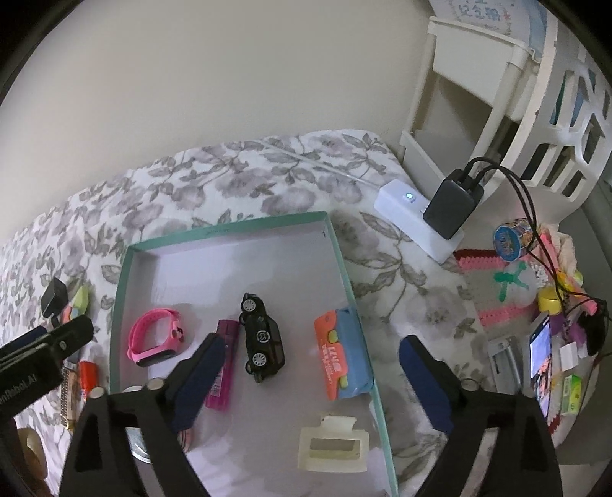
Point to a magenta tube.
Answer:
(226,370)

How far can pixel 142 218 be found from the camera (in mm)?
269

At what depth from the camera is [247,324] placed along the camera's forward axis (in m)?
0.177

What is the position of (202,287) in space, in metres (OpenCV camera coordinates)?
(-0.109, 0.018, 0.220)

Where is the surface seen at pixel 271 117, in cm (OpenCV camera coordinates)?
(-6.9, -27.1, 35.2)

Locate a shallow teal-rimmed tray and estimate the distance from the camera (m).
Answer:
(337,245), 0.218 m

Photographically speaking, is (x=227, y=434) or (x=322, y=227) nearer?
(x=227, y=434)

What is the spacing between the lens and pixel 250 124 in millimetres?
355

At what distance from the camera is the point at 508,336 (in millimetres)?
212

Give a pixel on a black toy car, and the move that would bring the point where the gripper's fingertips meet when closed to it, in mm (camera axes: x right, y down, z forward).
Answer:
[262, 338], offset (-37, 15, 39)

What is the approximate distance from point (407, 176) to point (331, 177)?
126mm

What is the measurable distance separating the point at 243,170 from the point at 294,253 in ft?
0.557

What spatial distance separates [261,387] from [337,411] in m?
0.066

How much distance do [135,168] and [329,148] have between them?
0.367 meters

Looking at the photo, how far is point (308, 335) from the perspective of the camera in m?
0.202

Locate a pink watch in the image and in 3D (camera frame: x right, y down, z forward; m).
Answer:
(155, 338), at (-0.153, 0.069, 0.190)

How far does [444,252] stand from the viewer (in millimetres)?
238

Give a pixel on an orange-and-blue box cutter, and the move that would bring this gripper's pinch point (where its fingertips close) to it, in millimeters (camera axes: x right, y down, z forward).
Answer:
(342, 356), offset (23, 28, 37)

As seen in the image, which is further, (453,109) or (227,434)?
(453,109)

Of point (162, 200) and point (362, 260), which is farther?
point (162, 200)

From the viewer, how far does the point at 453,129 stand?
0.411 metres

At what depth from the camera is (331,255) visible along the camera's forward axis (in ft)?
0.798
